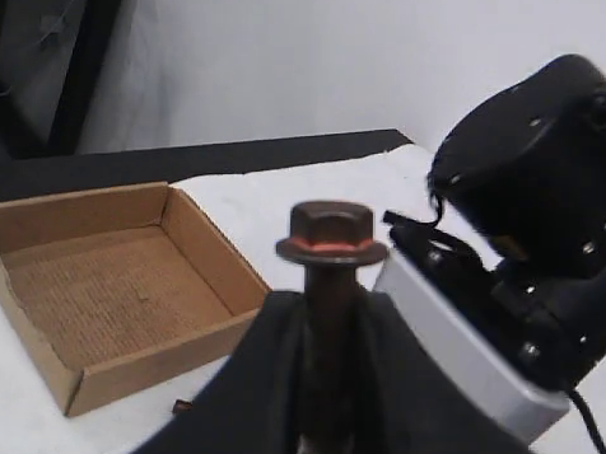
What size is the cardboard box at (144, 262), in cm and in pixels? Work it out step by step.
Actual size ≈ 16.7 cm
Edges: (11, 320), (219, 231)
Apparent size = √((219 − 11)² + (320 − 231)²) = 226 px
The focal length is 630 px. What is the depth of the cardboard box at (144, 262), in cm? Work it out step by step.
Distance from the camera = focal length × actual size ÷ apparent size = 630 × 16.7 ÷ 226 = 46.6 cm
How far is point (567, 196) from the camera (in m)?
0.239
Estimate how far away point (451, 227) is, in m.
0.764
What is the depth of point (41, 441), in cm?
34.9
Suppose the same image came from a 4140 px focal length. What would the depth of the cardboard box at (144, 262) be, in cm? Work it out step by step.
Distance from the camera = focal length × actual size ÷ apparent size = 4140 × 16.7 ÷ 226 = 305.9 cm
